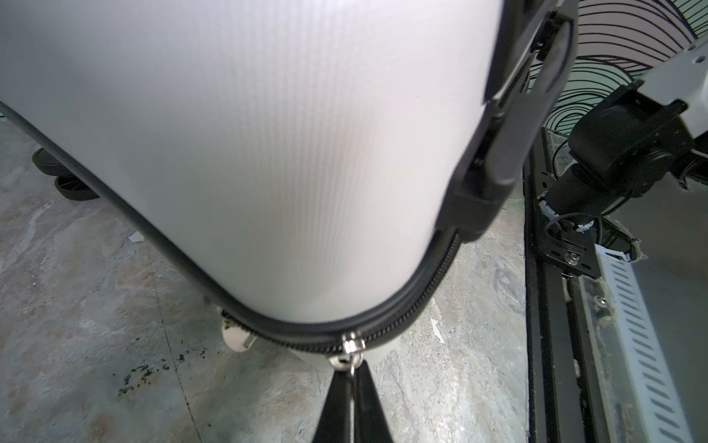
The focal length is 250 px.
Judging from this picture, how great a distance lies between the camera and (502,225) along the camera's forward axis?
33.4 centimetres

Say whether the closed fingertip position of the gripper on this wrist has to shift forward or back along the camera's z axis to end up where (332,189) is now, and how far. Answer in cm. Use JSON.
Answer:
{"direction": "back", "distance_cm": 4.5}

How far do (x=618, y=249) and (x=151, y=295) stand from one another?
0.544 m

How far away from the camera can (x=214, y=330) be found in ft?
0.689

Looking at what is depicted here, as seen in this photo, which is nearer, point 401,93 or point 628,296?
point 401,93

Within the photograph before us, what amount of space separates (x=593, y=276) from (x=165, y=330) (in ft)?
1.466

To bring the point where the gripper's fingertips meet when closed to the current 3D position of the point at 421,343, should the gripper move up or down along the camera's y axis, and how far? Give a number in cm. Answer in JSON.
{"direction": "down", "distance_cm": 5.1}

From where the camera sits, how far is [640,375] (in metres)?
0.228

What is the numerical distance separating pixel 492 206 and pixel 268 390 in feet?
0.657

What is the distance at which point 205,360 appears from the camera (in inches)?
7.71

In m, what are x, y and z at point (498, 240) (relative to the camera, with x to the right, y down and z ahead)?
(0.190, 0.019, 0.318)

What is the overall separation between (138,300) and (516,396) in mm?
334

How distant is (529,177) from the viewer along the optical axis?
411 mm

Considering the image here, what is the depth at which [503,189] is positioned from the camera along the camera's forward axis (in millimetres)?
61

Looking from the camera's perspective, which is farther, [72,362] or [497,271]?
[497,271]

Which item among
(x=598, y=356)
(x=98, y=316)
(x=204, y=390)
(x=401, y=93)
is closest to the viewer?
(x=401, y=93)

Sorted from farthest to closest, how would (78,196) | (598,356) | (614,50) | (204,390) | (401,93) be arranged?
(614,50), (78,196), (598,356), (204,390), (401,93)

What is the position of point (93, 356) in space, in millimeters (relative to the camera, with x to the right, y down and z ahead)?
(-197, 94, 189)

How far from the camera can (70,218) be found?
0.854 ft

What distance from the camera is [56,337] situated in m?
0.194

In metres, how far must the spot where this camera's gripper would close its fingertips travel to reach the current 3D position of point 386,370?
0.133

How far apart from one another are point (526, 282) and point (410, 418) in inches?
7.80

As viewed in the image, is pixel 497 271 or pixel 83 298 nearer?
pixel 83 298

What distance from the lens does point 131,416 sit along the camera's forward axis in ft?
0.559

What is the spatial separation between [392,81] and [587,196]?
38.8cm

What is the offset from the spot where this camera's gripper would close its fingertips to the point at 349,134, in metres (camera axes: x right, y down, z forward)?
(0.000, -0.066, -0.049)

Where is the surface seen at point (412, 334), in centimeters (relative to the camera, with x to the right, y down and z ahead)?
(5.8, 9.5, 23.0)
